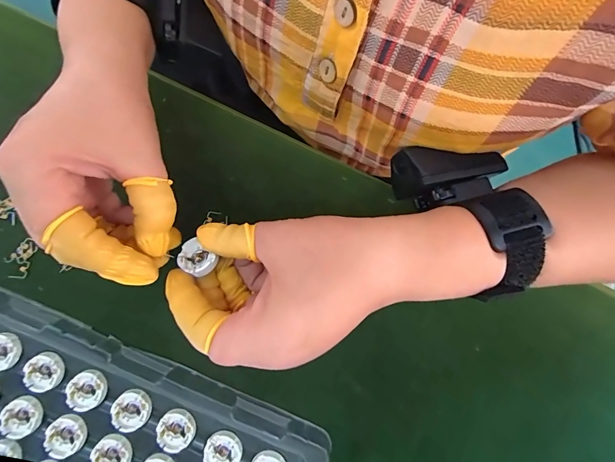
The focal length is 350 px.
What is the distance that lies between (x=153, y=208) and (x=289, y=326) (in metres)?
0.090

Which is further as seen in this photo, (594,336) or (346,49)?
(594,336)

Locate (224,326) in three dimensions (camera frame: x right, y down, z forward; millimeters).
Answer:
(-39, 44, 168)

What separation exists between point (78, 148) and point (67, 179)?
0.59 inches

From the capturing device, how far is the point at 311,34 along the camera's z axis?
0.179 m

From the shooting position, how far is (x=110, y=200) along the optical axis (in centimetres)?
21.1

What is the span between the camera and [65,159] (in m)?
0.155

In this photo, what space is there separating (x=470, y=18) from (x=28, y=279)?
0.307 m

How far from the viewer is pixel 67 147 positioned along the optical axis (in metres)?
0.156

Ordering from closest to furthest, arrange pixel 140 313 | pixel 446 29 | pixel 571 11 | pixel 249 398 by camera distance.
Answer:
pixel 571 11 < pixel 446 29 < pixel 249 398 < pixel 140 313

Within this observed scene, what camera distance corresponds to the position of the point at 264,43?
7.95 inches

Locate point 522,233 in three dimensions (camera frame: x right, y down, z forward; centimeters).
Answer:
(10.5, 0.0, 17.2)

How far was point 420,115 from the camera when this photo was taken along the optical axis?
0.597ft

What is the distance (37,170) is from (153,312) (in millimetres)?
170

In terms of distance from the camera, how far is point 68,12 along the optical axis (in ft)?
0.596

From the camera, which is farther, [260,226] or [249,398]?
[249,398]

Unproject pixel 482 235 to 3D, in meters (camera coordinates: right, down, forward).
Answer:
(0.085, 0.002, 0.172)

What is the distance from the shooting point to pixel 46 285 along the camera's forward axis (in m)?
0.247

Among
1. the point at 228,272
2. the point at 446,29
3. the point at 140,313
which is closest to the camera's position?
the point at 446,29

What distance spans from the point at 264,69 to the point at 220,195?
92 millimetres

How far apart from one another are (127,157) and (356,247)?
0.399 ft

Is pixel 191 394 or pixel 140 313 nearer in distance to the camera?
pixel 191 394

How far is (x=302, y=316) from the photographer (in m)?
0.158
